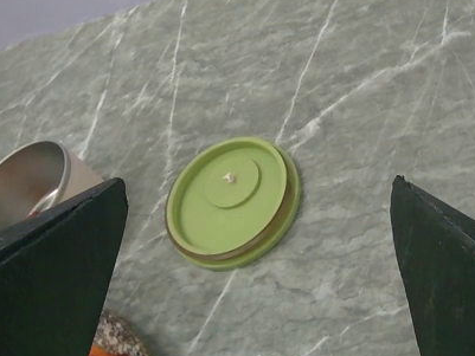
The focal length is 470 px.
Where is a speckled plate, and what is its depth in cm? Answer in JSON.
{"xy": [114, 336], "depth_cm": 32.5}
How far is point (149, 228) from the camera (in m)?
0.396
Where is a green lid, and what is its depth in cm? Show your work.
Position in the image: (232, 204)
Edges: (182, 253), (283, 152)
Size in pixels = √((283 - 182)² + (253 - 152)²) = 143 px
Real size ≈ 10.9 cm
Distance from the camera = focal length · real size / size in pixels = 470 · 10.9 / 143 = 35.8 cm
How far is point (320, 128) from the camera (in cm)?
38.5
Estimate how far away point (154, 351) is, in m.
0.325
